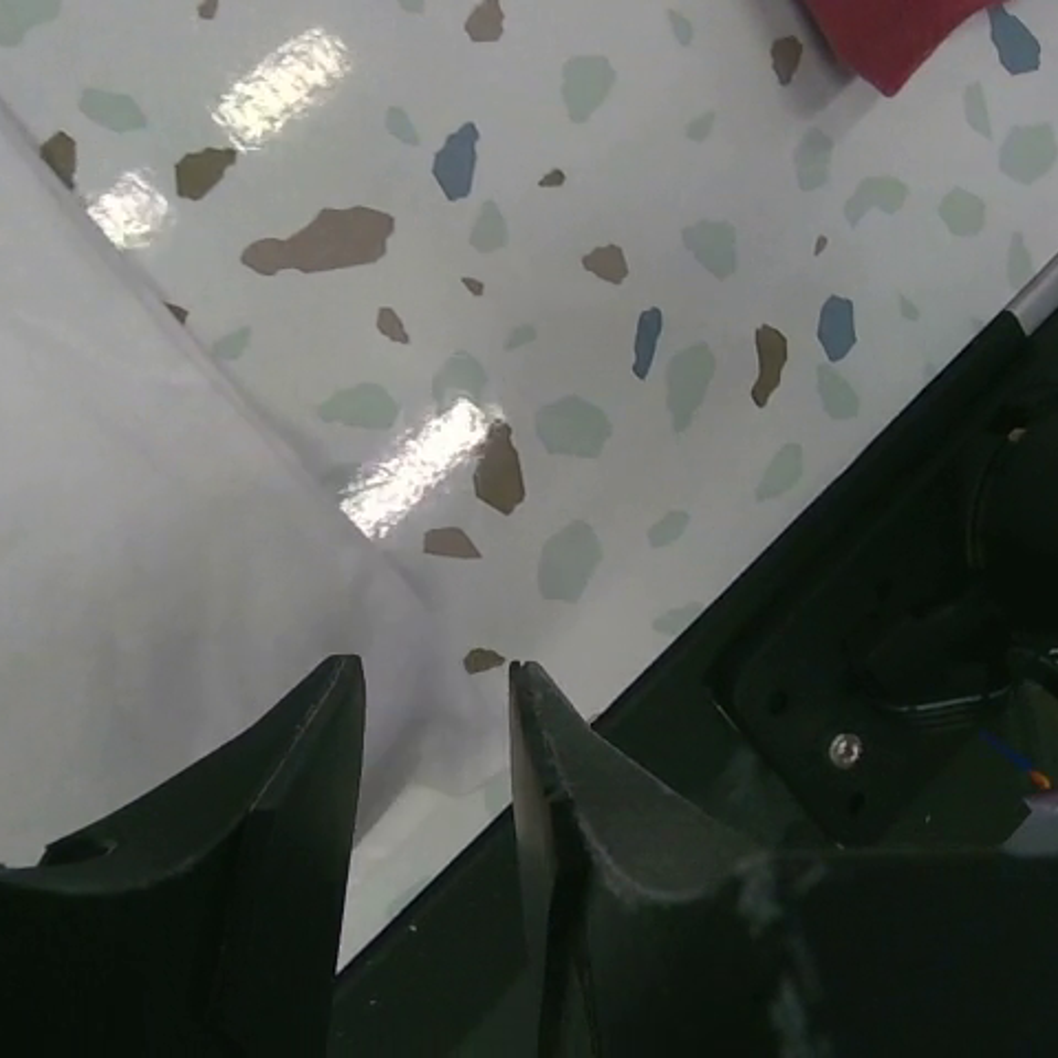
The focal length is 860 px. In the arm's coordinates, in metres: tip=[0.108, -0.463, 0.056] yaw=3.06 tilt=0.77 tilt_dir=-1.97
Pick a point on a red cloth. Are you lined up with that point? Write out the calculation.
Red cloth: pixel (887, 38)
Spot straight below the gripper: (384, 625)
Gap right in the picture ≈ 0.103 m
Gap up in the picture ≈ 0.126 m
Picture right, in the arm's axes = (cos(yaw), sin(yaw)) = (cos(3.06), sin(3.06)) = (-0.997, 0.082)
Picture up, in the arm's axes = (-sin(yaw), cos(yaw)) = (-0.082, -0.997)
Move = gap right × picture right + gap up × picture up = 0.103 × (-0.997, 0.082) + 0.126 × (-0.082, -0.997) = (-0.113, -0.117) m
Target = tip + move = (0.108, -0.463) + (-0.113, -0.117) = (-0.005, -0.580) m
Length of the move = √((-0.113)² + (-0.117)²) = 0.163 m
Lined up (within 0.02 m)? 0.163 ≥ 0.02, so no
